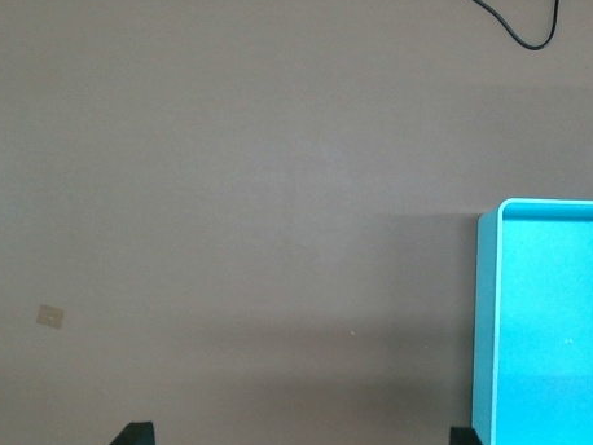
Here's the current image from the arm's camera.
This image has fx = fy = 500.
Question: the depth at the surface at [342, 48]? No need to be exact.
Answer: 23 inches

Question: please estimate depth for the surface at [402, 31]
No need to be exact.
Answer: 23 inches

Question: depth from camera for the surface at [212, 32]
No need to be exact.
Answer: 23 inches

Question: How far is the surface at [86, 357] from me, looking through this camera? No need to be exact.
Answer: 23 inches

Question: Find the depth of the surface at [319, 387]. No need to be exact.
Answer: 22 inches

